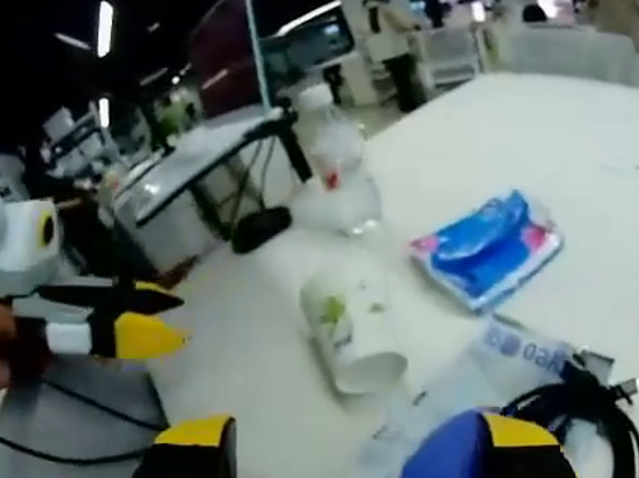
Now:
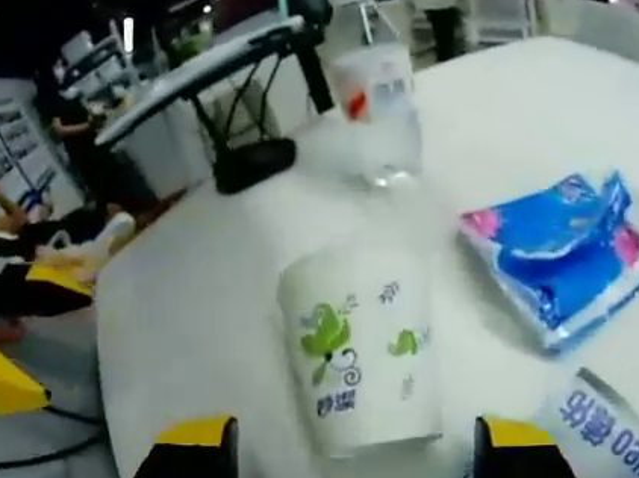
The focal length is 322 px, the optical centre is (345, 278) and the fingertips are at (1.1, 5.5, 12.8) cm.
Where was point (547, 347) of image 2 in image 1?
[472, 309]
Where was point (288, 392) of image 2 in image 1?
[309, 361]
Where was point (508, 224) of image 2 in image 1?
[444, 242]
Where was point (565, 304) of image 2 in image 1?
[483, 283]
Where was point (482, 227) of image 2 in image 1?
[426, 247]
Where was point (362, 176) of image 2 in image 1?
[342, 229]
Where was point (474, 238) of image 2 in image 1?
[419, 255]
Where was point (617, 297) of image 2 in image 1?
[525, 272]
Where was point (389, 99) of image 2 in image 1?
[353, 171]
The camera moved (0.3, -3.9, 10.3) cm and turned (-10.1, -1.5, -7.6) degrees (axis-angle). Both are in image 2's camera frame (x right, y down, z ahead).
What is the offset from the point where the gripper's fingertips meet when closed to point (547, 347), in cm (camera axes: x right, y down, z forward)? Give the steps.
In image 1: (472, 309)
Lens distortion: too large to triangulate
Estimated depth ≈ 13.5 cm
Right of the camera ≈ 10.0 cm
Down from the camera ≈ 3.4 cm
Offset = (right, down, depth) - fingertips = (10.0, 3.4, 13.5) - (1.1, 5.5, 12.8) = (8.9, -2.1, 0.7) cm
Between the fingers? no
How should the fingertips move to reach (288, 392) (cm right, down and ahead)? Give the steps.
In image 1: (309, 361)
Lens distortion: small
With the camera's turn undone = (309, 361) rotated by (10.1, 1.5, 7.6) degrees = (312, 298)
Parallax in y = 298 - 392 = -94 px
Pixels from centre = 298 - 278 = 20 px
Depth = (focal length × move down - pixels from centre × move ahead) / parallax = (322 × (-3.9) - 20 × 10.3) / (-94) = (-1255.8 - 206) / (-94) = -1461.8 / (-94) = 15.6 cm
Right of the camera ≈ -3.0 cm
Down from the camera ≈ 5.9 cm
Offset = (right, down, depth) - fingertips = (-3.0, 5.9, 15.6) - (1.1, 5.5, 12.8) = (-4.1, 0.4, 2.8) cm
Between the fingers? no
